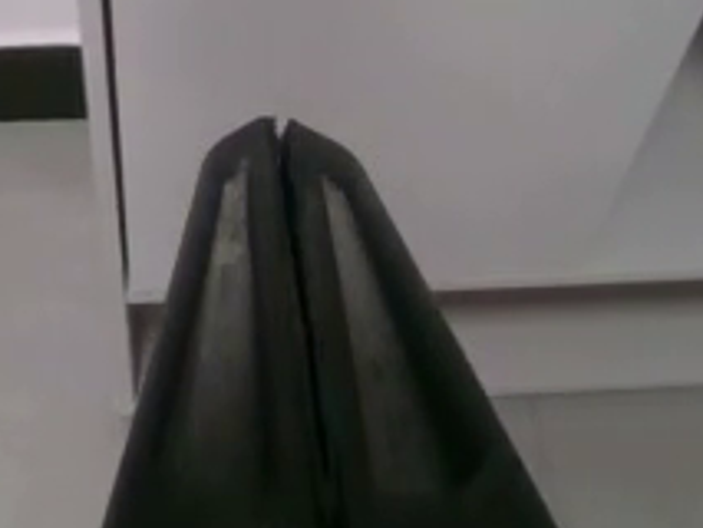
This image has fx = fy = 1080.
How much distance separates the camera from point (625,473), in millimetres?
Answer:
559 millimetres.
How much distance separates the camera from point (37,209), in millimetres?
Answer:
575 millimetres.
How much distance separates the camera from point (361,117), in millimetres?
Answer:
374 millimetres.
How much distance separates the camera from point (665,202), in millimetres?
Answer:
503 millimetres.
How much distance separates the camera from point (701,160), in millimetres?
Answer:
518 millimetres.
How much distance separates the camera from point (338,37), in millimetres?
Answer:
341 millimetres.
